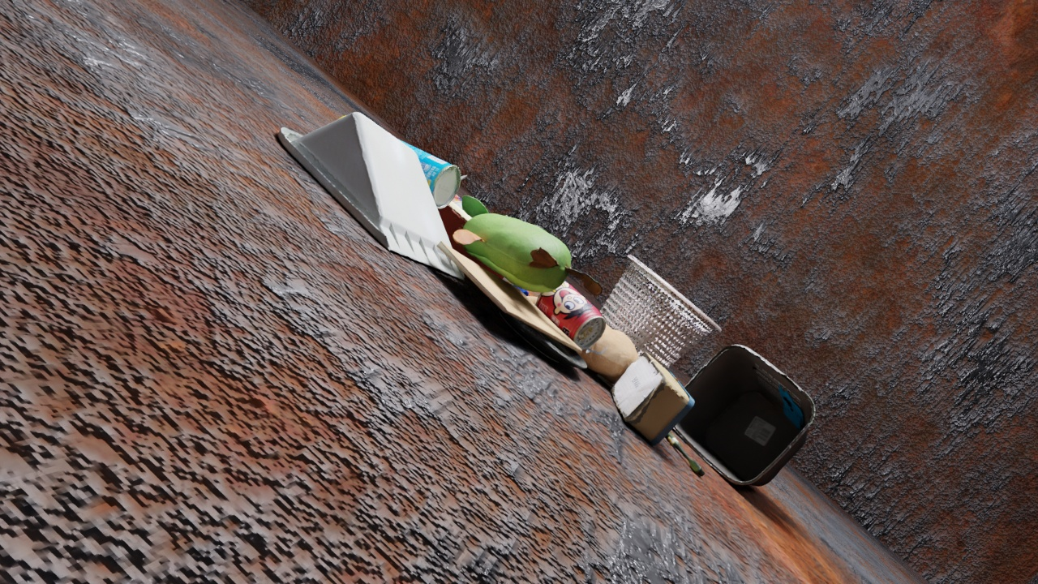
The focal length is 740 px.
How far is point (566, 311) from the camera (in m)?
1.066
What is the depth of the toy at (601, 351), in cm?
118.7
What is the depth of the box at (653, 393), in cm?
106.2
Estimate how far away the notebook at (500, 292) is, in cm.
99.4
